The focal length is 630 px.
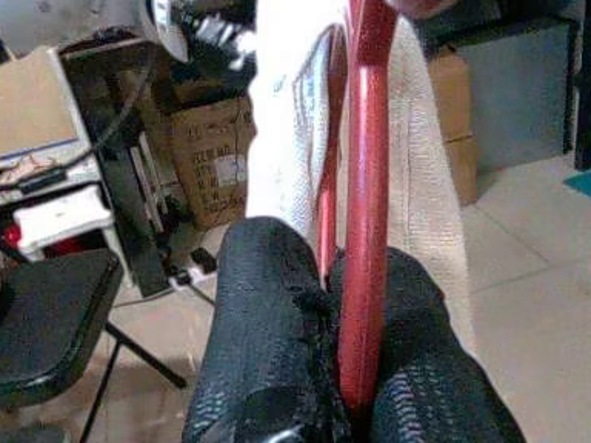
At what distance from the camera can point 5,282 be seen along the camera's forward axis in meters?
1.086

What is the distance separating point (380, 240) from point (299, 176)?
2.68 inches

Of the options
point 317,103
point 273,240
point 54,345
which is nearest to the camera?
point 273,240

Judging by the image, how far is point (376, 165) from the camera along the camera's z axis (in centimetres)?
6.5

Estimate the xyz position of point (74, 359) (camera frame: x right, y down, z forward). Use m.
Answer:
(-0.333, 0.208, 0.928)

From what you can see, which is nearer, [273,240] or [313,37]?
[273,240]

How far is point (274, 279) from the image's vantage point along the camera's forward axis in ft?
0.246

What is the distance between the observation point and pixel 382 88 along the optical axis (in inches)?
2.75

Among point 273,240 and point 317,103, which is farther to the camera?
point 317,103

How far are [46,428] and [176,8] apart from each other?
1153 millimetres

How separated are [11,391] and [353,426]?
964 millimetres

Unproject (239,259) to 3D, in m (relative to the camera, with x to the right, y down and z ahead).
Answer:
(-0.008, 0.005, 0.083)

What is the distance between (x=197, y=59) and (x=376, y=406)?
301mm

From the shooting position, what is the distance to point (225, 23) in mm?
319

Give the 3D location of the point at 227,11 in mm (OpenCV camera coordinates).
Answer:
(-36, -109, 319)

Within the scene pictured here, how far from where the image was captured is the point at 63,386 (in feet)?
3.000

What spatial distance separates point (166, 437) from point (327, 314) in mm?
1246

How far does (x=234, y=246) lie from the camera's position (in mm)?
90

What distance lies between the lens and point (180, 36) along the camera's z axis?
1.101ft

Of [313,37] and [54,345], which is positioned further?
[54,345]

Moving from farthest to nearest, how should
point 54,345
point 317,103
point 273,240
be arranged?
point 54,345 > point 317,103 > point 273,240

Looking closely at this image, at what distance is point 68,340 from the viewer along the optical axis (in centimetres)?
94.5
